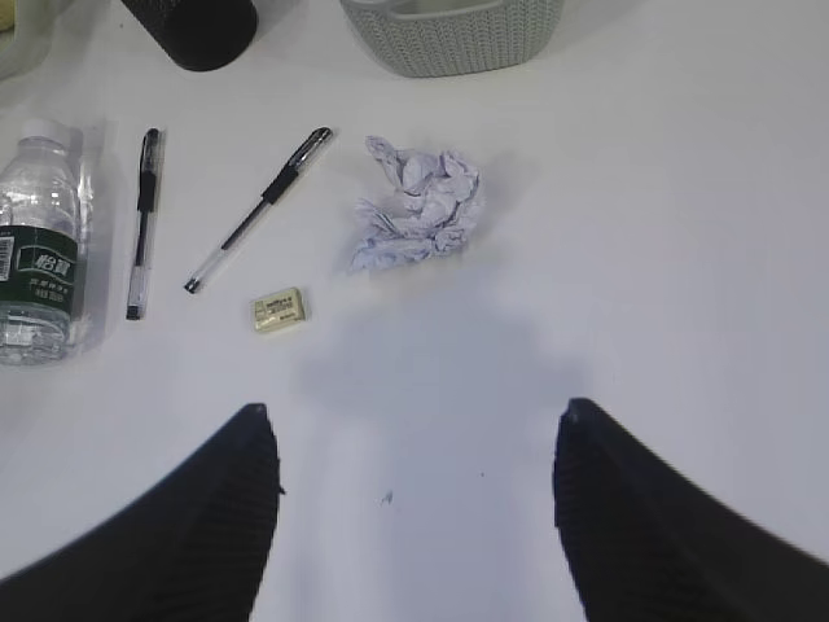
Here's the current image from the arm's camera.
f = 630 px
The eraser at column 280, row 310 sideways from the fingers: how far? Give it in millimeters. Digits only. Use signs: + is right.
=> -80
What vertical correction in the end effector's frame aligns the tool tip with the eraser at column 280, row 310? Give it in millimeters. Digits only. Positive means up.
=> -111
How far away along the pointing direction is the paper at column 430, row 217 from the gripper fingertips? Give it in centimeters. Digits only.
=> 27.8
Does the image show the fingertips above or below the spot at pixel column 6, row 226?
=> below
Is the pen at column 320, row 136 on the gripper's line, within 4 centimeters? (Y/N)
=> N
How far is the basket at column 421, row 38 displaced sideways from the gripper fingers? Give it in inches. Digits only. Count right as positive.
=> 0.5
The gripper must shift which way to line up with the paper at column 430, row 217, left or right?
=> right
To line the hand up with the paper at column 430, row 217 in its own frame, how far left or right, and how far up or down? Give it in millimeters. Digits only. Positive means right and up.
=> (17, -51)
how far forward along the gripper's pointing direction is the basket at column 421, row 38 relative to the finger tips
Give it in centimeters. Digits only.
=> 32.8
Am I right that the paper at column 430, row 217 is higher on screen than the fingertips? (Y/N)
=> Y
